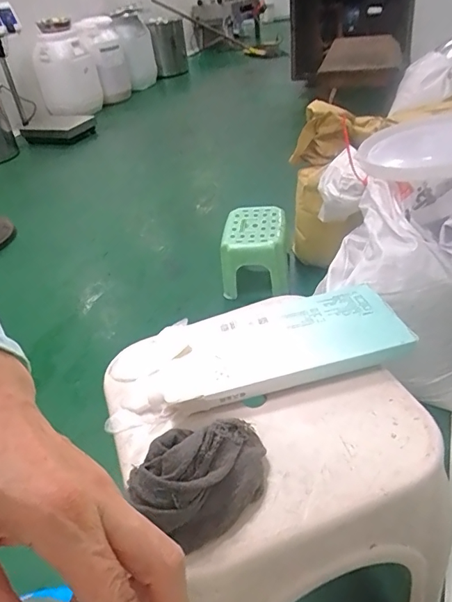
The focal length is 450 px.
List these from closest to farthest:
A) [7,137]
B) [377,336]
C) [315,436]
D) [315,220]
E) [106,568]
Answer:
[106,568], [315,436], [377,336], [315,220], [7,137]

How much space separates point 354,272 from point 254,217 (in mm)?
504

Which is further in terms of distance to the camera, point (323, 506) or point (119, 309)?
point (119, 309)

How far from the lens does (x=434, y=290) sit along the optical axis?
829 millimetres

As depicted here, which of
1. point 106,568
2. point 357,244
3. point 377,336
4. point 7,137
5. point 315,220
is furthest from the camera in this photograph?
point 7,137

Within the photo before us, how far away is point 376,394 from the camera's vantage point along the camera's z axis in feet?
1.44

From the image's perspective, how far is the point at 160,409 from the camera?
1.484ft

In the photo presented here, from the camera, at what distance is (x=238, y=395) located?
43.9 cm

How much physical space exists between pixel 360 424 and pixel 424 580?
7.34 inches

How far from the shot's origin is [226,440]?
0.38 m

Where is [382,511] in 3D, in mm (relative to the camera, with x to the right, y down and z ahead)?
(132, 179, 377)

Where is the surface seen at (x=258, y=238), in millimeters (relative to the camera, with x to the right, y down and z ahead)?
(90, -173, 1240)

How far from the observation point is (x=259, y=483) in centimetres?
36.9

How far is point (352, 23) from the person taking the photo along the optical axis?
2018 millimetres

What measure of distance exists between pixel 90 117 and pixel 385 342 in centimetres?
259.0

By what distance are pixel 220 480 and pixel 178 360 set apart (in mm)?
156

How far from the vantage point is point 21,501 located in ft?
0.56

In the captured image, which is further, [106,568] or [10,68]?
[10,68]

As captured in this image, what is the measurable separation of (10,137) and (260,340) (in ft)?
7.74

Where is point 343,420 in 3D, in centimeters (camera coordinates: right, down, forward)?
(11.2, 11.4, 42.4)

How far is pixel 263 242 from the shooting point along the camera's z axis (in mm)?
1226

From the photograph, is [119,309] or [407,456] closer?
[407,456]

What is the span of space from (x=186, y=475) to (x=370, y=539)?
184 mm
